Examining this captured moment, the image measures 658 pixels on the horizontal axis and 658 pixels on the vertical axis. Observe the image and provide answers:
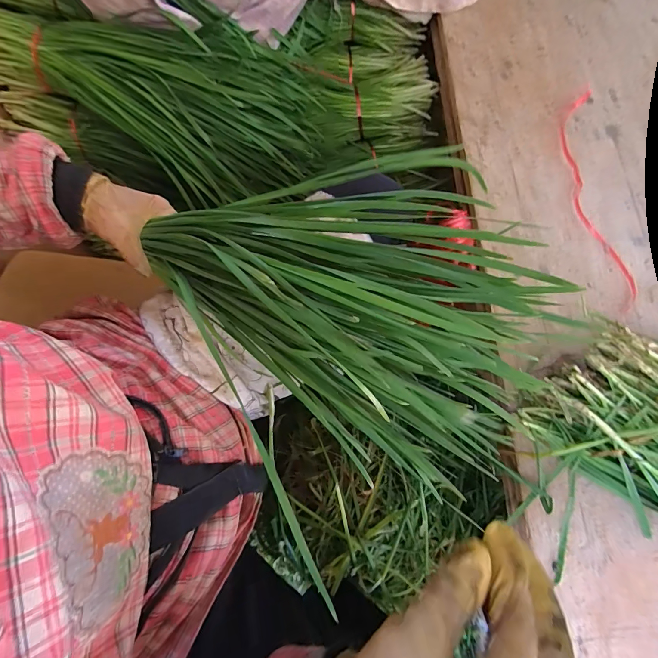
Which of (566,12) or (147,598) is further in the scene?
(566,12)

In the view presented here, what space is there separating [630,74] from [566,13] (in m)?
0.133

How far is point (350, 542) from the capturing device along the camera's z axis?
0.416 metres

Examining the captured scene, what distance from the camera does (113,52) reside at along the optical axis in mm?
445

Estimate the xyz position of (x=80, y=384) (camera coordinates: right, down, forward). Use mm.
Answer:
(-187, 42, 249)

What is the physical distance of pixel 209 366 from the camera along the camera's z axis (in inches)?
13.85

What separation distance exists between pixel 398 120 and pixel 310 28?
0.610ft

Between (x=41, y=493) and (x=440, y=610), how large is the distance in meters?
0.231

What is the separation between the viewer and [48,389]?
0.685ft

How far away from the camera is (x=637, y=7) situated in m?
0.502

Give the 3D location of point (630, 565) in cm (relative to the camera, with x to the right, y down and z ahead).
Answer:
(27.4, 21.6, 30.2)

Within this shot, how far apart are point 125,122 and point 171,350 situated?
37.7cm

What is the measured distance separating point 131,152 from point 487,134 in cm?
51.5

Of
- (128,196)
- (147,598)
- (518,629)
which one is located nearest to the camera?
(518,629)

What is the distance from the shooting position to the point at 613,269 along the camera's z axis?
1.256 feet

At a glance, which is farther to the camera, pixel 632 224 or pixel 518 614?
pixel 632 224

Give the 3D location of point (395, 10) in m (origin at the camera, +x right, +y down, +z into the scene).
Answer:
(0.095, -0.459, 0.480)

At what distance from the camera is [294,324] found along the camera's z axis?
1.131ft

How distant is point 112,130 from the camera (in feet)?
1.626

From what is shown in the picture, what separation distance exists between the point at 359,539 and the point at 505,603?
29.4 centimetres

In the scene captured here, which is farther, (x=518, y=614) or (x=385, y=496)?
(x=385, y=496)

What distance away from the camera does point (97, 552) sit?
21.5 centimetres

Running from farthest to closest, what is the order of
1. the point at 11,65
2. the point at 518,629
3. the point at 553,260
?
the point at 11,65 → the point at 553,260 → the point at 518,629
